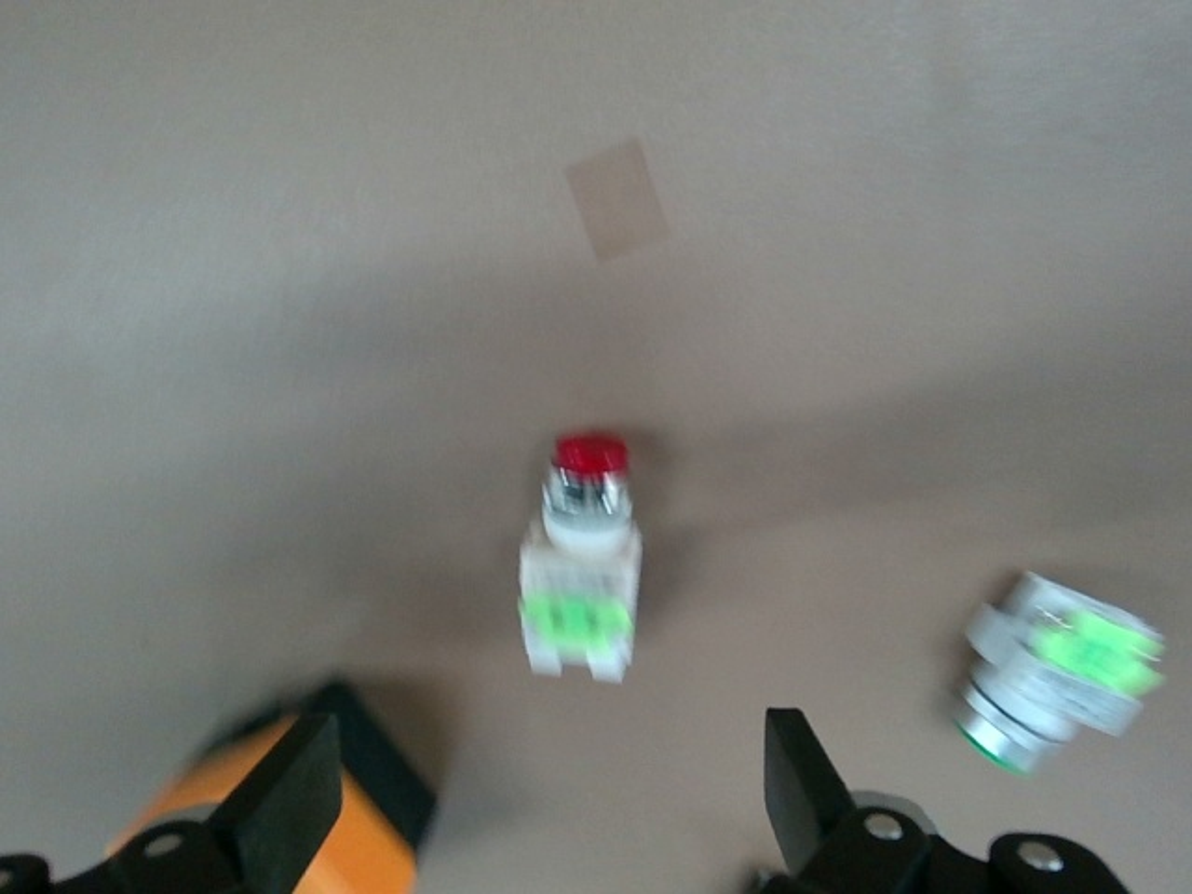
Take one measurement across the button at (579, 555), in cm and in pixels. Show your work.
Real span ≈ 3.9 cm
Edge pixels: (520, 550), (640, 561)
Span in pixels = sqrt((640 - 520)^2 + (561 - 550)^2) = 121 px
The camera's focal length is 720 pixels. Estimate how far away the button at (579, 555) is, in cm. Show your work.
Distance = focal length * real span / span in pixels = 720 * 3.9 / 121 = 23.2 cm
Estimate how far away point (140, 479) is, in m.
0.264
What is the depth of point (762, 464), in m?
0.240
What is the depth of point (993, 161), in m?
0.202
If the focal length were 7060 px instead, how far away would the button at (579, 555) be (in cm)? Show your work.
Distance = focal length * real span / span in pixels = 7060 * 3.9 / 121 = 227.6 cm
